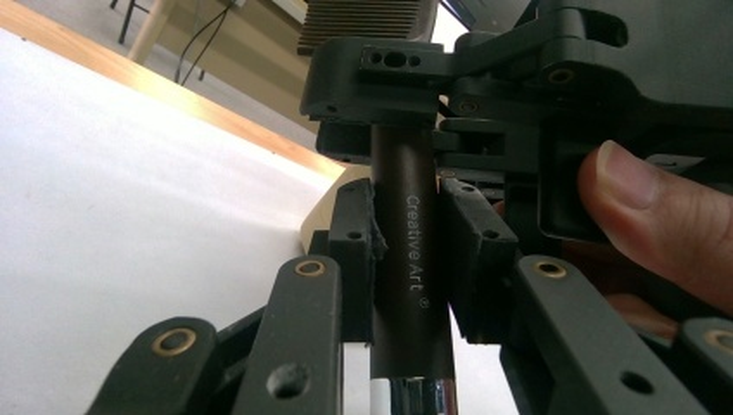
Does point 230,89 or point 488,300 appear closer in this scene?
point 488,300

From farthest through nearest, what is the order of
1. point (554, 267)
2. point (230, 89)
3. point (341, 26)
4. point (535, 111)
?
point (230, 89)
point (341, 26)
point (535, 111)
point (554, 267)

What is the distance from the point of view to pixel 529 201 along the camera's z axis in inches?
5.23

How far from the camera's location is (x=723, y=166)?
0.097m

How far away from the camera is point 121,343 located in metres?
0.154

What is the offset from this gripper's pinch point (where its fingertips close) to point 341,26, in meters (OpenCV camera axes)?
(-0.019, -0.065, 0.018)

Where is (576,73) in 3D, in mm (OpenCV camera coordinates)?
(43, -27, 76)

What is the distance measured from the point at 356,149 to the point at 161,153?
0.194m

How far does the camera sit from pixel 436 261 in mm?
90

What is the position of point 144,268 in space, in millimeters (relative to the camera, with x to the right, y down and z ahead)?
(-111, 31, 187)

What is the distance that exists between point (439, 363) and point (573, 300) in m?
0.032

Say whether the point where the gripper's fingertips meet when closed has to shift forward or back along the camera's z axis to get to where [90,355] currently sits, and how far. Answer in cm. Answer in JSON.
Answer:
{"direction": "forward", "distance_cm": 3.1}

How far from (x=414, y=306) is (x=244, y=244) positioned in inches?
7.59

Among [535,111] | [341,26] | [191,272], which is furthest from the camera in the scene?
[191,272]

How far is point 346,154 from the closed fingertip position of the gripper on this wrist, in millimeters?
36

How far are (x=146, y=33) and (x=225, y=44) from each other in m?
0.732

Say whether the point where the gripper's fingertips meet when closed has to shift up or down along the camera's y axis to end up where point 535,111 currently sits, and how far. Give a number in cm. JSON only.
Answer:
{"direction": "up", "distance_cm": 2.6}

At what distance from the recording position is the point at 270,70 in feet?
7.368

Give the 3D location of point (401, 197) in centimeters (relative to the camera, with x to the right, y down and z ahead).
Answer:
(0.9, -0.2, 9.5)

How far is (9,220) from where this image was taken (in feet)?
0.525

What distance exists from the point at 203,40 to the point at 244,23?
24.3 centimetres

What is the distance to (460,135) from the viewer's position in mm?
136

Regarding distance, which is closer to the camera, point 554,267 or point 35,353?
point 554,267

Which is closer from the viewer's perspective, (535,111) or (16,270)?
(535,111)

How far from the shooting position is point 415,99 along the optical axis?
86mm

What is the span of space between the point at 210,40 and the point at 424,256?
2318mm

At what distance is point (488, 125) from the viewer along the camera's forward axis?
0.429 feet
